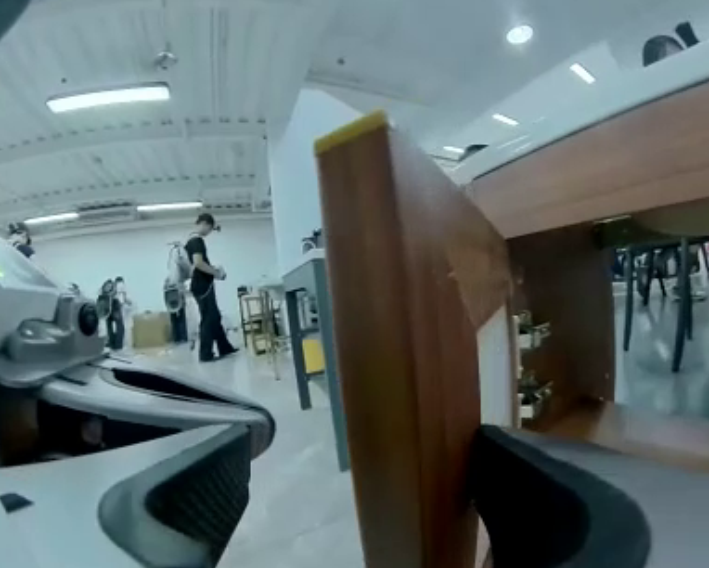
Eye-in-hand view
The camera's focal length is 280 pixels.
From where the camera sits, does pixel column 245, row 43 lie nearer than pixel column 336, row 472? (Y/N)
N
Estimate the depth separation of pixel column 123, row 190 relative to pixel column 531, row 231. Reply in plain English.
By about 382 cm.
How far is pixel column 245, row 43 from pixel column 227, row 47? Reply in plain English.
Just about 17 cm.
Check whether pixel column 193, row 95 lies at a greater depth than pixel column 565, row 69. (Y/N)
N
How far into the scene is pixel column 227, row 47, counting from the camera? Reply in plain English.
The camera is 196 cm from pixel column 227, row 47.
